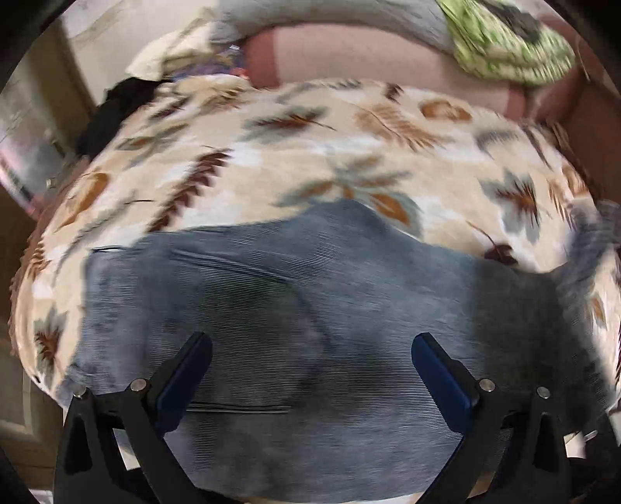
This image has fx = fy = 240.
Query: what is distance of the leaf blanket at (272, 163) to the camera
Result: 0.284 metres
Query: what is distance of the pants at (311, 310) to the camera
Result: 0.177 metres
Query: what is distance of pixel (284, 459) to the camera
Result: 0.121 metres
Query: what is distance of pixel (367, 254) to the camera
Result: 0.189 metres
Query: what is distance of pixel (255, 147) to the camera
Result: 0.306 metres
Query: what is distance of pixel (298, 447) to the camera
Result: 0.126 metres
